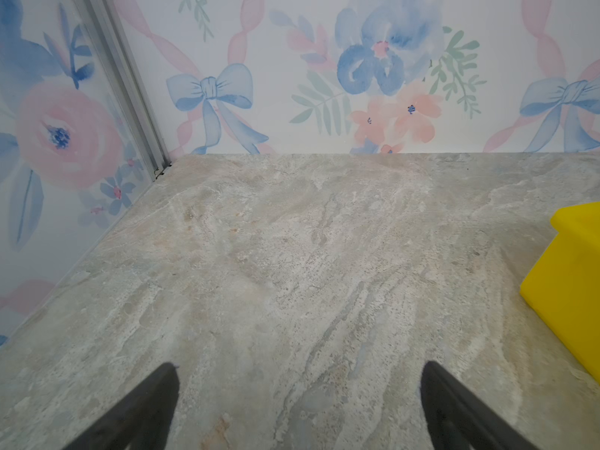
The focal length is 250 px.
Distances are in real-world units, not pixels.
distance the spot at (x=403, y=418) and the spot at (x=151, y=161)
Roughly 51.0 cm
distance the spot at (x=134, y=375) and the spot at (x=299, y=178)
Roughly 28.8 cm
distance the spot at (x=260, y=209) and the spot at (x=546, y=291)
Roughly 28.5 cm
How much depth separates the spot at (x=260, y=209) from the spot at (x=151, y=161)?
Roughly 13.8 cm
